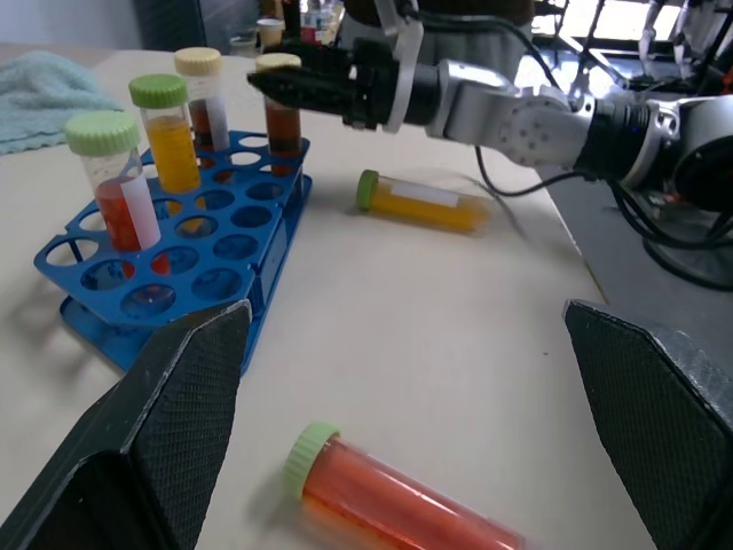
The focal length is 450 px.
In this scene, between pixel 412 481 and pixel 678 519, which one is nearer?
pixel 678 519

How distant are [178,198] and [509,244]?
259 mm

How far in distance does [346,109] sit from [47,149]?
34.0 centimetres

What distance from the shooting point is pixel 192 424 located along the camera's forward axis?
0.072m

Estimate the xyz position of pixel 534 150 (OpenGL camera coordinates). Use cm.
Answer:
(13.1, 9.8, -35.4)

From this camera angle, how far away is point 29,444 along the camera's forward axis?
21.7cm

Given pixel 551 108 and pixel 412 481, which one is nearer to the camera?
pixel 412 481

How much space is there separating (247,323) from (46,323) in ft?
0.827

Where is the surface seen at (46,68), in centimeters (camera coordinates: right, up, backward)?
(-37.4, 24.0, -51.8)

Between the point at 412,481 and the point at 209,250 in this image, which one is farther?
the point at 209,250

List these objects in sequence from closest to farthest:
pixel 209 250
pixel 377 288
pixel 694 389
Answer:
1. pixel 694 389
2. pixel 209 250
3. pixel 377 288

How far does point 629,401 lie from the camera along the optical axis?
7.7 cm

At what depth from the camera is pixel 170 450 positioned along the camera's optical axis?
65 mm

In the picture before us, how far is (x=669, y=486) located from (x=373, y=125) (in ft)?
1.071

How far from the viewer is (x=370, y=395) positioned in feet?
0.819

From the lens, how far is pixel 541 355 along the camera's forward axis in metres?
0.280

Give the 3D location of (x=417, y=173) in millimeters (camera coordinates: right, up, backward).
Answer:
(51, 104, -466)

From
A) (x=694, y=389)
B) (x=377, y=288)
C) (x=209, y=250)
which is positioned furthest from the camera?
(x=377, y=288)

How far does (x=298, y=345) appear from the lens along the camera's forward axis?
276 millimetres

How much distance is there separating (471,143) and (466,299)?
139 mm

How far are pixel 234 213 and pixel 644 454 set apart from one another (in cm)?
27.8

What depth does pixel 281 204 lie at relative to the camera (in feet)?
1.046

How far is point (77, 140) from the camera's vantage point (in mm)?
220
